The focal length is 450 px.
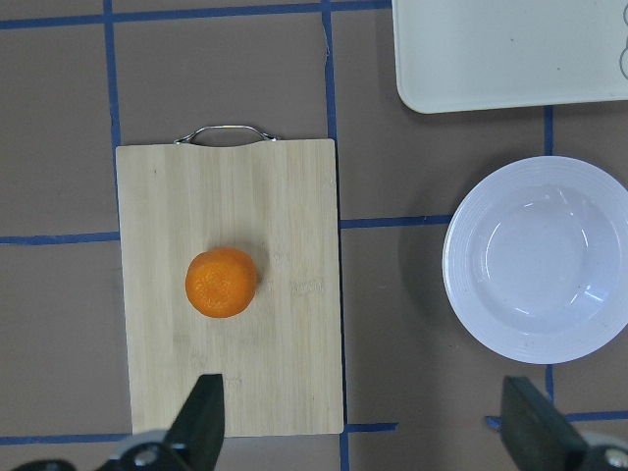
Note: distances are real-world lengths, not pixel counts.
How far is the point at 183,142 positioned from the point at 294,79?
0.470ft

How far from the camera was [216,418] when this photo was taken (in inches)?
5.46

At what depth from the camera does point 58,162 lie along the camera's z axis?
0.519 metres

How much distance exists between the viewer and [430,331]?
52.9cm

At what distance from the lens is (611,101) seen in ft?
1.660

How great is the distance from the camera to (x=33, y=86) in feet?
1.685

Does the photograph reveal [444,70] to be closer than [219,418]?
No

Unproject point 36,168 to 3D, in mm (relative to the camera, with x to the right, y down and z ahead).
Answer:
(-320, -79, 520)

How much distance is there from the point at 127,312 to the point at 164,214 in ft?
0.399

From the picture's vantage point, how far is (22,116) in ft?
1.693

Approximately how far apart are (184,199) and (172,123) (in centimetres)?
8.8

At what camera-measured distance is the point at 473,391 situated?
533mm

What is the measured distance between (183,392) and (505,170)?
17.22 inches

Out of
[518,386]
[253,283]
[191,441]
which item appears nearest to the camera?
[191,441]

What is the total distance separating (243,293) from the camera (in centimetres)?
45.9

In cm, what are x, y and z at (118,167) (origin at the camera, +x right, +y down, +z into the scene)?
(-22.4, -7.9, 51.3)

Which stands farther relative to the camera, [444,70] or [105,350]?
[105,350]

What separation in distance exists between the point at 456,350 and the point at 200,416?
0.461m

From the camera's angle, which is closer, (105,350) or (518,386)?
(518,386)

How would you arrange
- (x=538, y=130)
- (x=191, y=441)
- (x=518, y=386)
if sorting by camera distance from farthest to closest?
1. (x=538, y=130)
2. (x=518, y=386)
3. (x=191, y=441)

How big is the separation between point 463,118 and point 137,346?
1.488ft

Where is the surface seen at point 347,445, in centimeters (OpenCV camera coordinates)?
(3.7, 24.7, 53.8)

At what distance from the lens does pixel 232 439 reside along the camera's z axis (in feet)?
1.770
